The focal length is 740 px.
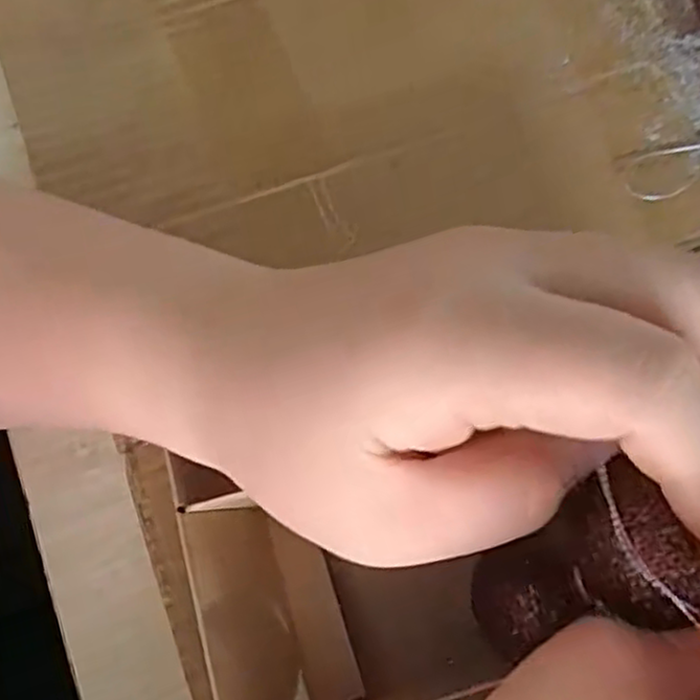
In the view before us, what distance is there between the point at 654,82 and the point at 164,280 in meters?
0.252

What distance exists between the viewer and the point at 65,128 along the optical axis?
331 millimetres

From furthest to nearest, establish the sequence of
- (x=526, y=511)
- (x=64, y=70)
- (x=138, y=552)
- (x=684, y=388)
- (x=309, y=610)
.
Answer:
(x=64, y=70)
(x=138, y=552)
(x=309, y=610)
(x=526, y=511)
(x=684, y=388)

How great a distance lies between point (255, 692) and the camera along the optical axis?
21.9 cm

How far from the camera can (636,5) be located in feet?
1.120

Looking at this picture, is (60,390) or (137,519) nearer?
(60,390)

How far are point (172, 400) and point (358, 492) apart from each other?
61mm

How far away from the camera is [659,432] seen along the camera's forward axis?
12.0 cm

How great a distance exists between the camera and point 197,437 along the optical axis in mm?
179

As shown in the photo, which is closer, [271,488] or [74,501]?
[271,488]

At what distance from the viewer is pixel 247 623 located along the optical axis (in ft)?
0.733

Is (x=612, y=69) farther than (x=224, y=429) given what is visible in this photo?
Yes

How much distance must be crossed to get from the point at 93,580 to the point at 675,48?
32.0 centimetres

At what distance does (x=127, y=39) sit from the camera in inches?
12.96

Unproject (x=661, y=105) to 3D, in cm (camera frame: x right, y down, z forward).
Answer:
(13.1, -10.3, 32.3)

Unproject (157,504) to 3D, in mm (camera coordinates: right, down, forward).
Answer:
(-67, 54, 254)

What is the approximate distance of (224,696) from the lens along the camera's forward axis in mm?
218

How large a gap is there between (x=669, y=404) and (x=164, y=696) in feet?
0.631

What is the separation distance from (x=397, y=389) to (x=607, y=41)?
0.887ft

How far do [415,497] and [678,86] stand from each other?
0.265 metres

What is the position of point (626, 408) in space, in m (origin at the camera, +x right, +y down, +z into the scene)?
(0.044, 0.010, 0.119)

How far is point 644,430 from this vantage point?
4.73 inches

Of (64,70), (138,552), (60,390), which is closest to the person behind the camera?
(60,390)
